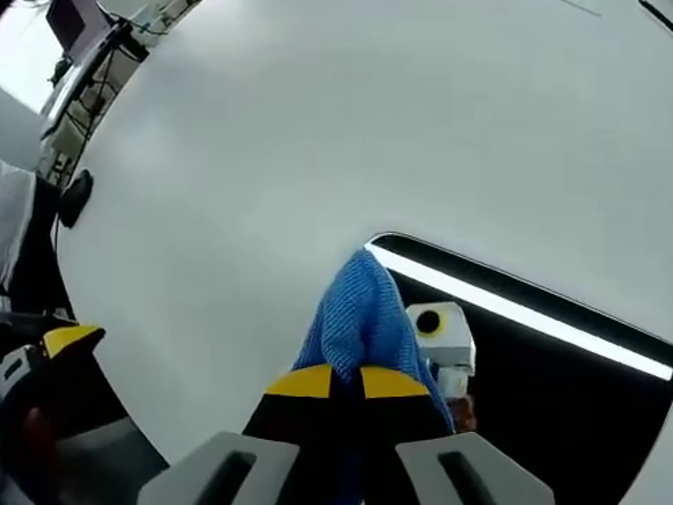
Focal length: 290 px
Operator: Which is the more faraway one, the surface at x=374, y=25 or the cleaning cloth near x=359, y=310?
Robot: surface at x=374, y=25
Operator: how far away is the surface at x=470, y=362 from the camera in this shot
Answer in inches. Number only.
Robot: 4.4
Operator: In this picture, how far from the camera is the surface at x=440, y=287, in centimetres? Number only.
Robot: 13.7
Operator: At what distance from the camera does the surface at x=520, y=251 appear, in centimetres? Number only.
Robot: 13.1
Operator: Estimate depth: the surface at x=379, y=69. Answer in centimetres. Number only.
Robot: 19.0
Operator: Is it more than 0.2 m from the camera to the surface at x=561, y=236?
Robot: no
